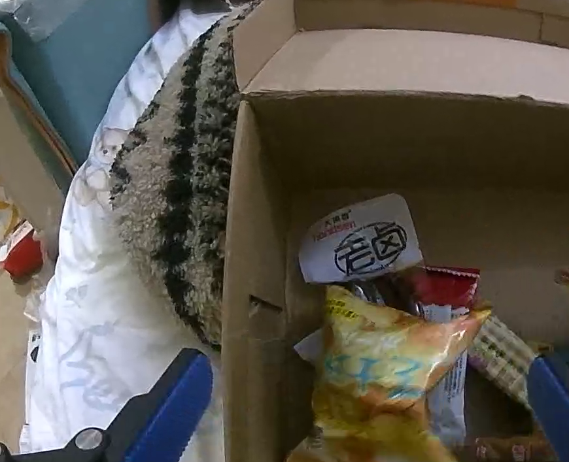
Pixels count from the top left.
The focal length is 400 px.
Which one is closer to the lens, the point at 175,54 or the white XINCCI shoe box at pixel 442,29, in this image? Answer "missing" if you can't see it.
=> missing
